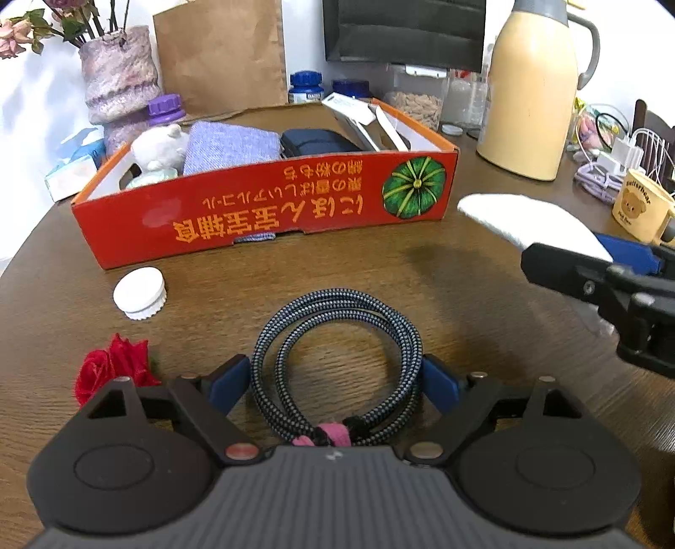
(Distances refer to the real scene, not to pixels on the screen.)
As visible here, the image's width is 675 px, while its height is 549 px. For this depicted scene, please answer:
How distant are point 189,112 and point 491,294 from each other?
503 millimetres

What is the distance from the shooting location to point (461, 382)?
106 mm

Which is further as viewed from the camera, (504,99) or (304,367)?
(504,99)

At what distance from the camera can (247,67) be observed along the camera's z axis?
0.39 m

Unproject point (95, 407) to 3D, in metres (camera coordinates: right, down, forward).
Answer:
(-0.069, 0.036, 0.065)

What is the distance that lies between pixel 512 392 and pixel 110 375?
0.553 feet

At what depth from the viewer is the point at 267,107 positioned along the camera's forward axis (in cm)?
36.4

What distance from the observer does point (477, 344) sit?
0.584 ft

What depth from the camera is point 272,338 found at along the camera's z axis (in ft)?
0.54

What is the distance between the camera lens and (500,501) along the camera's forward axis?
0.129ft

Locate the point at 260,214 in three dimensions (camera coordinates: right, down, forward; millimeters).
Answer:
(-57, -51, 231)

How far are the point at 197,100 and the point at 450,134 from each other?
1.441ft

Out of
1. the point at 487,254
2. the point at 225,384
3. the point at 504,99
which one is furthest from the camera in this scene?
the point at 504,99

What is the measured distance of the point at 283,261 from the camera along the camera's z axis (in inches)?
9.14

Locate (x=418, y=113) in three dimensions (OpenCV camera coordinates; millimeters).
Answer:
(141, -285, 470)

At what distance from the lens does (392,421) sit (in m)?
0.13

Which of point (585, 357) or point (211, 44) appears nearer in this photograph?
point (585, 357)

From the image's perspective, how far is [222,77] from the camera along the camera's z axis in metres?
0.39

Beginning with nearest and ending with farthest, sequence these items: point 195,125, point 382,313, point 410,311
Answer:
point 382,313 → point 410,311 → point 195,125

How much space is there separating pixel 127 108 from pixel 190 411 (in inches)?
18.90

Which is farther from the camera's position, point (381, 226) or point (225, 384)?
point (381, 226)

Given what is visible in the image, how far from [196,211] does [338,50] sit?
1.122 ft

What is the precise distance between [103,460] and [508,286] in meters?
0.25
